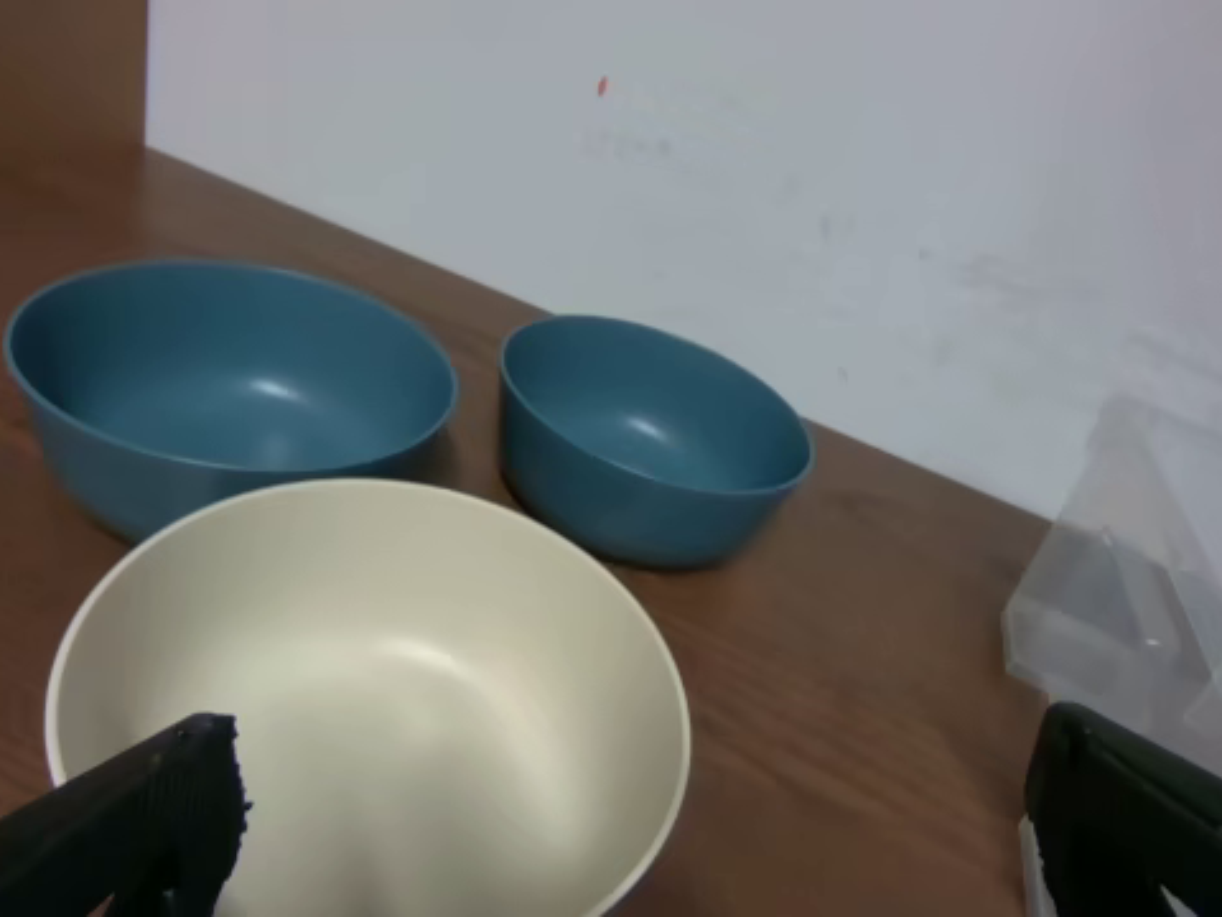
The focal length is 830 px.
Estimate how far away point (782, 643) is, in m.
0.39
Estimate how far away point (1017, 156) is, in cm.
50.1
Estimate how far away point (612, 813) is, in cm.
25.0
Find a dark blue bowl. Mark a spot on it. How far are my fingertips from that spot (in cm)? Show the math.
Where the fingertips would meet: at (611, 753), depth ≈ 9.5 cm
Dark blue bowl: at (225, 380), depth ≈ 40.3 cm
Ahead = object depth - fingertip depth = 40.3 - 9.5 = 30.8 cm
Right of the fingertips ≈ -19.2 cm
Down from the fingertips ≈ -7.3 cm
Total distance = √(ahead² + right² + down²) = √(30.8² + (-19.2)² + (-7.3)²) = 37.0 cm
